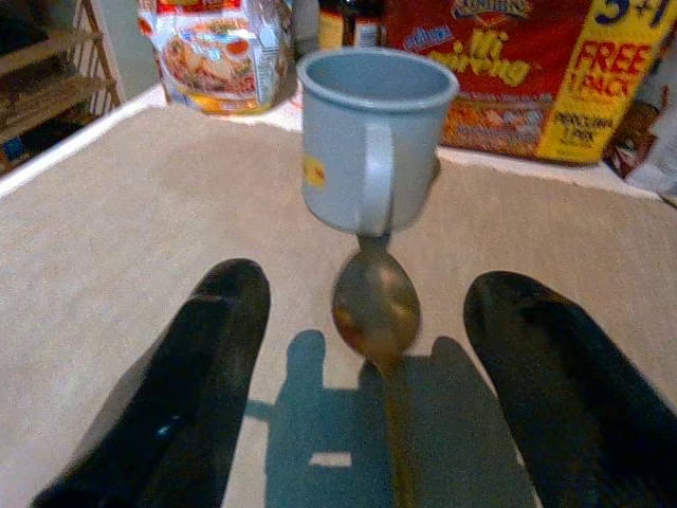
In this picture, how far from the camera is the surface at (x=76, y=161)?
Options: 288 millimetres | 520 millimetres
288 millimetres
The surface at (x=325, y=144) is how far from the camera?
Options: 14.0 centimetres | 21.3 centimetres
21.3 centimetres
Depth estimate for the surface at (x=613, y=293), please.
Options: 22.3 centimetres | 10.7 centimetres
22.3 centimetres
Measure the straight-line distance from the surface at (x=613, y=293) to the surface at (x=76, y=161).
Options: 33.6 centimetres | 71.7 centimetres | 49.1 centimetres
33.6 centimetres
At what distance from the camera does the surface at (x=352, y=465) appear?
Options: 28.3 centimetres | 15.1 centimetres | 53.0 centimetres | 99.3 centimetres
15.1 centimetres
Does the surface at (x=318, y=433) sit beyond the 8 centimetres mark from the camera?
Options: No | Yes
Yes
